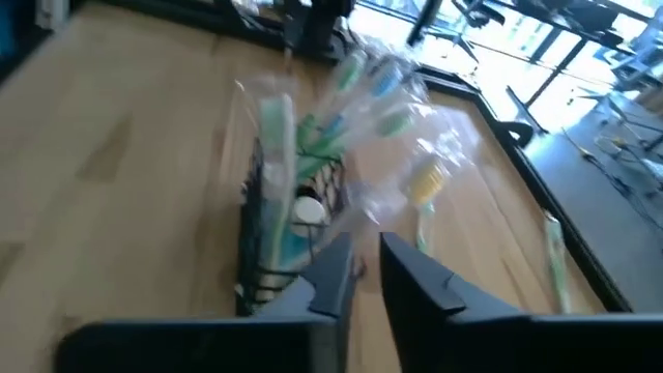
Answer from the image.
point (156,37) distance from viewpoint	0.49 metres
point (599,173) distance from viewpoint	2.68 metres
point (236,297) distance from viewpoint	0.27 metres
